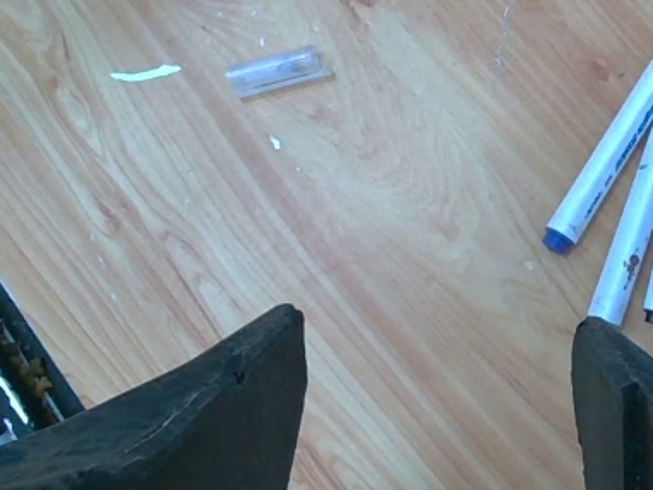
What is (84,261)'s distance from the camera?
1.147ft

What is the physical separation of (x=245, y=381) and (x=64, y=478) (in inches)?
1.69

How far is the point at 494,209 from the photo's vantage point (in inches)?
11.57

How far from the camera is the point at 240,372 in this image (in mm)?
112

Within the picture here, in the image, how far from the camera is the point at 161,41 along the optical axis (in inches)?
13.77

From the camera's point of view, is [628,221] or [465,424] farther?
[465,424]

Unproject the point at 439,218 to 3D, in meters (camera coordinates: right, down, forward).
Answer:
(0.047, -0.011, 0.301)

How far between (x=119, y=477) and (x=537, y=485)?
0.779 feet

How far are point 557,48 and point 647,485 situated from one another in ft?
0.801

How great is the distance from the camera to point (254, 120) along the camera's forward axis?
331mm

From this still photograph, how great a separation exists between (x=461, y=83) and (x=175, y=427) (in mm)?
242

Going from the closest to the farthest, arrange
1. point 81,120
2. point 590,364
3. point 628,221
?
1. point 590,364
2. point 628,221
3. point 81,120

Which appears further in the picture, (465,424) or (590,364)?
(465,424)

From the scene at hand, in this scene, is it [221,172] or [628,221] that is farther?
[221,172]

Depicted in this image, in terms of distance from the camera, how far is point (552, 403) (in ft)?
0.915

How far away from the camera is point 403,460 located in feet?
0.969

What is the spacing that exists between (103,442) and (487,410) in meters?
0.222

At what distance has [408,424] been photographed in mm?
296

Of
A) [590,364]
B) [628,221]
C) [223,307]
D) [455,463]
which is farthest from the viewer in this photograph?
[223,307]

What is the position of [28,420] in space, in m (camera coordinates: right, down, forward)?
(-0.127, 0.077, 0.351)

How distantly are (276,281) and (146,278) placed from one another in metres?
0.060

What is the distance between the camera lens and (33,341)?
0.356 meters

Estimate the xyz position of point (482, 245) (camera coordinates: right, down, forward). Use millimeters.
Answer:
(64, 0, 294)
